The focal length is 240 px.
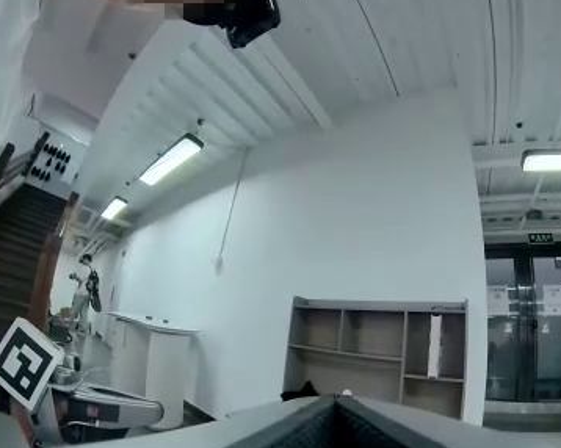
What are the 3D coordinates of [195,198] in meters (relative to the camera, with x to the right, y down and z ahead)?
(-1.064, -0.338, 3.053)

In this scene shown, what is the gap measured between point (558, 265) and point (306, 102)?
4072mm

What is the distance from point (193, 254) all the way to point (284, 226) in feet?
4.04

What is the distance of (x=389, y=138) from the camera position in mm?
1513

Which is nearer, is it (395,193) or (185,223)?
(395,193)

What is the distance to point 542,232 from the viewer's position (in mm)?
1914

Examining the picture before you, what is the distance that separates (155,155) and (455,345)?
3.64m

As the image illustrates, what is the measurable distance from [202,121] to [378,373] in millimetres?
2683

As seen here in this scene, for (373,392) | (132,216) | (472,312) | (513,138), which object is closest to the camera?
(472,312)

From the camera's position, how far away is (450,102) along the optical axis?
1347mm

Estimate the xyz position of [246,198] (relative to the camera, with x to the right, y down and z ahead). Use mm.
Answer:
(-308, -238, 2256)

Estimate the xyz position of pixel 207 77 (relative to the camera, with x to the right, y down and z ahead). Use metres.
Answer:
(-0.672, -1.295, 2.056)

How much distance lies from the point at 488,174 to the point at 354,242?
1976 mm

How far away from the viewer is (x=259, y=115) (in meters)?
2.34

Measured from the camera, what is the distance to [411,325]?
2.994 ft

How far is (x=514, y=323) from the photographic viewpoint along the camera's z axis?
2.09 m

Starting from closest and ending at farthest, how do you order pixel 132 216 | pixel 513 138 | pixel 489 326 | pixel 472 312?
pixel 472 312
pixel 513 138
pixel 489 326
pixel 132 216

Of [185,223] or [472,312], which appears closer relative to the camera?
[472,312]

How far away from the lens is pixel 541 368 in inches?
61.08

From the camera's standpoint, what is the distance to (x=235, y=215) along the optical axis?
2252 mm

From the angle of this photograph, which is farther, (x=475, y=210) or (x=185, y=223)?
(x=185, y=223)

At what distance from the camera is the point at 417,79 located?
60.22 inches

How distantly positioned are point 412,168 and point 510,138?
1359 mm
